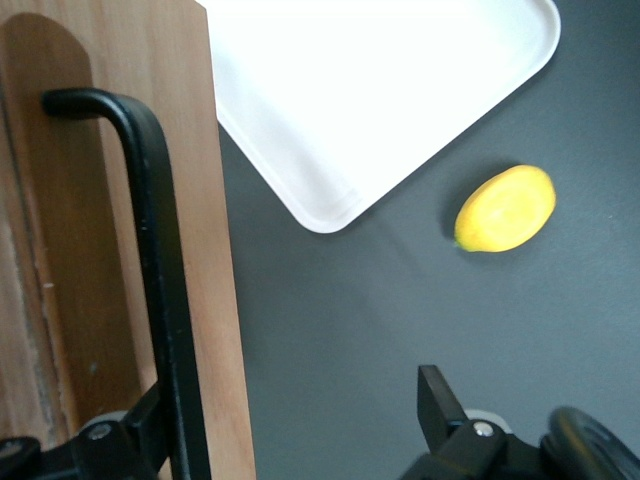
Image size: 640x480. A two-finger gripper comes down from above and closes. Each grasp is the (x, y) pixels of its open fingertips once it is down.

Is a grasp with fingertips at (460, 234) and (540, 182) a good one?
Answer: No

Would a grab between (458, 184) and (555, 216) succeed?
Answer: Yes

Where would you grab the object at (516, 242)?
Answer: [[468, 176], [528, 242]]

